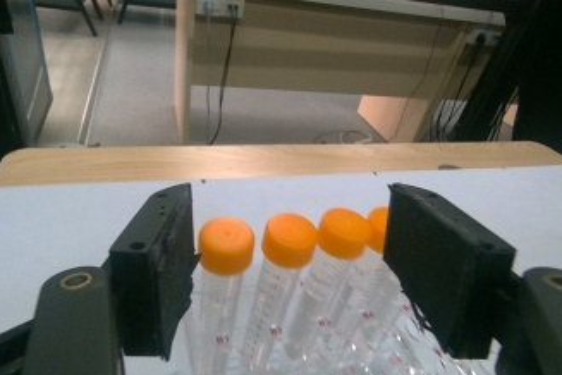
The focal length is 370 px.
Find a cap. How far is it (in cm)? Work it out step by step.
Location: (344, 231)
Edges: (335, 257), (351, 211)
Size in the image = sqrt((351 - 335)^2 + (257 - 211)^2) = 49 px
Actual size: about 2.1 cm
Distance = focal length * actual size / size in the image = 370 * 2.1 / 49 = 15.9 cm
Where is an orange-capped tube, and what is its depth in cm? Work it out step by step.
Location: (291, 234)
Edges: (258, 367), (296, 213)
Size in the image = sqrt((296 - 258)^2 + (367 - 213)^2) = 159 px
Actual size: about 6.6 cm
Distance = focal length * actual size / size in the image = 370 * 6.6 / 159 = 15.4 cm
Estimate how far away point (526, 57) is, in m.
1.287
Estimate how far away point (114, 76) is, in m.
2.335
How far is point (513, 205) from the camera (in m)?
0.418
